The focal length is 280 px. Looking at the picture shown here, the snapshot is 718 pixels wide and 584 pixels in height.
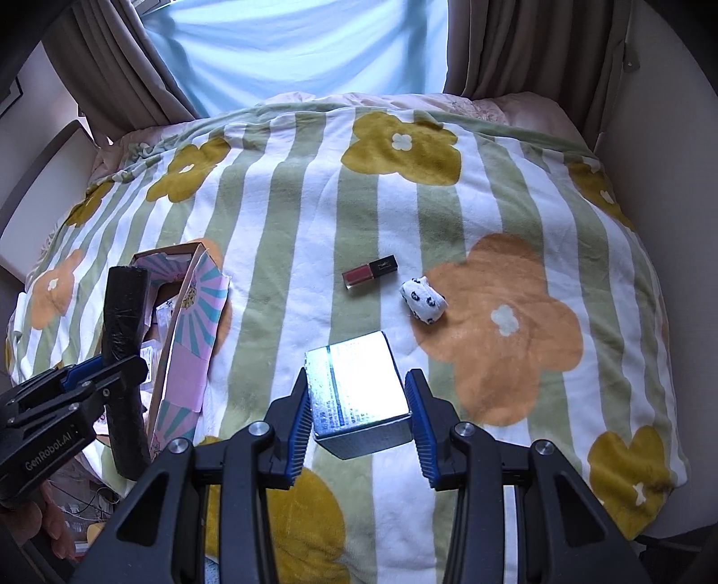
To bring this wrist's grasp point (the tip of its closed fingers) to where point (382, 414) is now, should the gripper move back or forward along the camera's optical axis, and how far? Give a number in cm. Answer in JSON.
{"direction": "back", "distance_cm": 4.1}

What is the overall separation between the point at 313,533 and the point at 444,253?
42.8cm

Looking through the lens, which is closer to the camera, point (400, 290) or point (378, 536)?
point (378, 536)

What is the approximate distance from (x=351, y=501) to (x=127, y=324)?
274mm

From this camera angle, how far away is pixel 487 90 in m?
0.583

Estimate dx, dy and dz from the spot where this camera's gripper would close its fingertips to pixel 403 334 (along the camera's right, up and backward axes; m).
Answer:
(0.061, -0.002, -0.254)

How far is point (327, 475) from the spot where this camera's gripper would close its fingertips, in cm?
22.0

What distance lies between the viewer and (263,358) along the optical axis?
0.374 m

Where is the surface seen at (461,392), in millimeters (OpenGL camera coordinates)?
(129, -109, -321)

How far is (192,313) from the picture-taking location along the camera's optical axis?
335 mm

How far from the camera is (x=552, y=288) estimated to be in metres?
0.360

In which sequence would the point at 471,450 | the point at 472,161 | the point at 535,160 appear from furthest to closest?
the point at 535,160
the point at 472,161
the point at 471,450

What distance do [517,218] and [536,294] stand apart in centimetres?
12.5

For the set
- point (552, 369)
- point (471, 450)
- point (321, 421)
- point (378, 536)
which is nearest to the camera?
point (471, 450)

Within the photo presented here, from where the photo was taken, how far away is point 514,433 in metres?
0.285

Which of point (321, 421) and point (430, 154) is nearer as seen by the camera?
point (321, 421)

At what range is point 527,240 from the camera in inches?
14.67

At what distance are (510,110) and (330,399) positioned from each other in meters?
0.868

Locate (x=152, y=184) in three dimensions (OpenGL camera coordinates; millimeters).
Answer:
(-603, 355, -574)

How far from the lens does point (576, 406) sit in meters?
0.280

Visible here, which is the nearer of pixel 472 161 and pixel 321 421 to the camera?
pixel 321 421

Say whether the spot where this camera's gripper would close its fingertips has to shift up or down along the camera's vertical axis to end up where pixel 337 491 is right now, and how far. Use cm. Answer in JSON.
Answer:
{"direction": "down", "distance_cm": 17.1}

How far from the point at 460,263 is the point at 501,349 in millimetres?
148

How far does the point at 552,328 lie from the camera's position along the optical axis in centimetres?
34.2

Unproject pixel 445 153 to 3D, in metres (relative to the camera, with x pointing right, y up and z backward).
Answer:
(0.170, 0.302, -0.466)

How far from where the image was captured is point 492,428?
0.293 metres

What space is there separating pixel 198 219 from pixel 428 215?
18.42 inches
